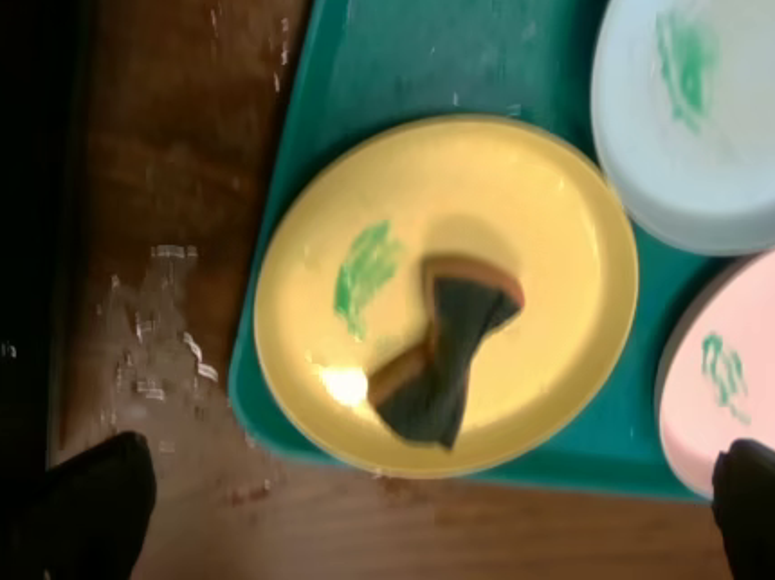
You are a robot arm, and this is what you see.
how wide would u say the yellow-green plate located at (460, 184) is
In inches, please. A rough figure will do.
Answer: 7 inches.
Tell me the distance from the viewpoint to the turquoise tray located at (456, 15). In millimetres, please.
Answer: 249 millimetres.
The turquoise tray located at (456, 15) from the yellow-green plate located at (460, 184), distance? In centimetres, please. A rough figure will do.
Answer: 7 centimetres.
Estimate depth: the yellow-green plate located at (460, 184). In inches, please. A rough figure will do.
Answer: 11 inches.
